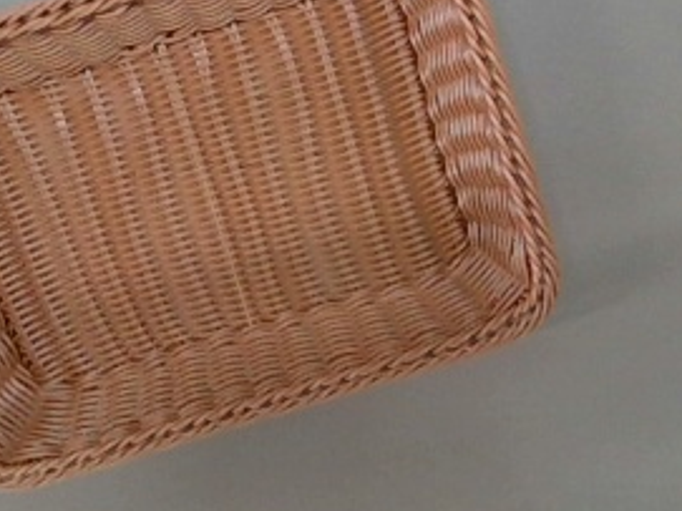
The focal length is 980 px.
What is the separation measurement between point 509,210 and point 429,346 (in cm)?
8.4

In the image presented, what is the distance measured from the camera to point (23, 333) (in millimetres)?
569

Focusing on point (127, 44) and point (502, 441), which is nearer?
point (127, 44)

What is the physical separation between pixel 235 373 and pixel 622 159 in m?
0.257

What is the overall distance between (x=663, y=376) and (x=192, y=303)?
28.9cm

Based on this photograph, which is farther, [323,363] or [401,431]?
[401,431]

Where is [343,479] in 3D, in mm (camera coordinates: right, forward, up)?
(1, 606, -136)

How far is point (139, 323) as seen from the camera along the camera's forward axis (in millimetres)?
573

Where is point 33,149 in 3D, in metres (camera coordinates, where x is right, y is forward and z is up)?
(-0.174, 0.547, 0.060)

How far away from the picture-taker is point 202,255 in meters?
0.567

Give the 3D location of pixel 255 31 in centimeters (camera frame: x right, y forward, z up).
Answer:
(-4.8, 54.1, 12.6)

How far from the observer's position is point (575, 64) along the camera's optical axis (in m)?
0.560

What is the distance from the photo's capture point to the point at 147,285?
0.568 m

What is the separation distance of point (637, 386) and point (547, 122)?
0.569ft

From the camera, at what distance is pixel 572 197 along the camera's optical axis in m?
0.578

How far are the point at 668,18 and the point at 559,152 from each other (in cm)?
9.8

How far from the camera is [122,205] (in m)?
0.557

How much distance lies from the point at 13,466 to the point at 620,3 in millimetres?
425

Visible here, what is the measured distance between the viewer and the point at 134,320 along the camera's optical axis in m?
0.572

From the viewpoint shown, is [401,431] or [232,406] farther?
[401,431]

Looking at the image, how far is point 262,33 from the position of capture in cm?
54.1
